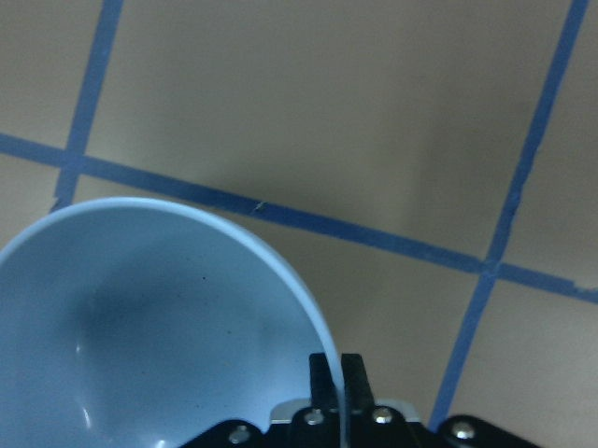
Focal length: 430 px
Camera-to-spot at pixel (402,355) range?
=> 25.3 centimetres
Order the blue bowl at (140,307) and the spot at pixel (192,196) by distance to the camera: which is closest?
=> the blue bowl at (140,307)
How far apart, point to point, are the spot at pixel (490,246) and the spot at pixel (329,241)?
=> 9.3 centimetres
